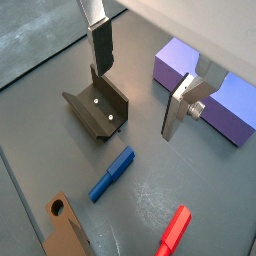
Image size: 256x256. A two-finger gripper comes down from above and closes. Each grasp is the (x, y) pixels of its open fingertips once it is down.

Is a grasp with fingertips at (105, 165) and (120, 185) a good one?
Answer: Yes

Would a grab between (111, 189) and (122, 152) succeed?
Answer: No

